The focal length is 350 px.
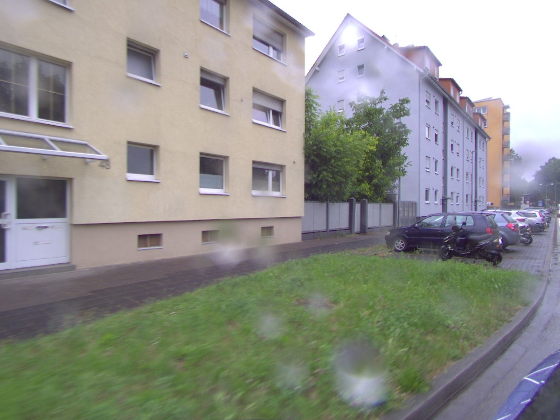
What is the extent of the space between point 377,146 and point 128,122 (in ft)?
57.2

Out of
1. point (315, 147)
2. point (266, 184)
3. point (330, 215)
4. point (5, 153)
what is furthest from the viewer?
point (330, 215)

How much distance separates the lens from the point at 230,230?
12029 mm

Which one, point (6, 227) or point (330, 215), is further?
point (330, 215)

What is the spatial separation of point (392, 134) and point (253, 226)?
14.2 metres

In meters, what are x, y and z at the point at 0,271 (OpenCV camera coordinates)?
(-5.73, 1.22, 6.76)

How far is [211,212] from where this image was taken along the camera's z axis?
11237 mm

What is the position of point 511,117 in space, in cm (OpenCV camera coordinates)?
(4850, -1881, 7640)

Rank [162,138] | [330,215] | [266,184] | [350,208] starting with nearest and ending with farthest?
[162,138]
[266,184]
[330,215]
[350,208]

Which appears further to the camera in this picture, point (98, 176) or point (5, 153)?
point (98, 176)

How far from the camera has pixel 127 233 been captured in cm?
899

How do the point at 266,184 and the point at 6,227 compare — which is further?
the point at 266,184

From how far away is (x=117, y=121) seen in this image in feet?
28.3

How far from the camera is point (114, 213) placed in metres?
8.61

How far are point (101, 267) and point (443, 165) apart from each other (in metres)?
34.2

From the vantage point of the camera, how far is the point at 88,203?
810 cm

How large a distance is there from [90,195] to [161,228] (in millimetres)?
2230

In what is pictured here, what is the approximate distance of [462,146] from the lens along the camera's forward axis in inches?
1656

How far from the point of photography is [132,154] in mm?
9117

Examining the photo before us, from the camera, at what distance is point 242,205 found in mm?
12388

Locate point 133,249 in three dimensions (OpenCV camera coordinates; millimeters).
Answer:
(-3938, 1030, 9124)

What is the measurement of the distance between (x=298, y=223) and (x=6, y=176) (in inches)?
424

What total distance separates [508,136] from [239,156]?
282ft
